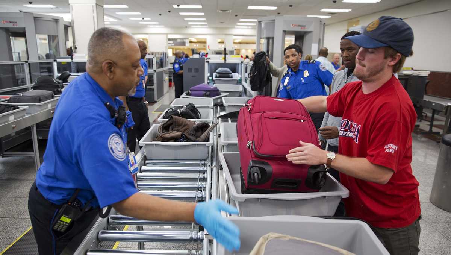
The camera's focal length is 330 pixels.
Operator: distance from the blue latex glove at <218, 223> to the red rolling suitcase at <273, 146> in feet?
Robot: About 1.5 feet apart.
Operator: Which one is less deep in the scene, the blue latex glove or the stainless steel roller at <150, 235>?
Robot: The blue latex glove is nearer the lens.
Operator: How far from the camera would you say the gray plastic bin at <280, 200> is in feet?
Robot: Looks like 4.5 feet.
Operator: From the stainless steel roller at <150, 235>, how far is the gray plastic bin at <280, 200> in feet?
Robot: Around 1.9 feet.
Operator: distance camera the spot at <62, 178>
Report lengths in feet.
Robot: About 4.3 feet.
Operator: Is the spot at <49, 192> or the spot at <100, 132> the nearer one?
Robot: The spot at <100, 132> is closer to the camera.
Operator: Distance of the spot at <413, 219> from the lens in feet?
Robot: Roughly 5.0 feet.
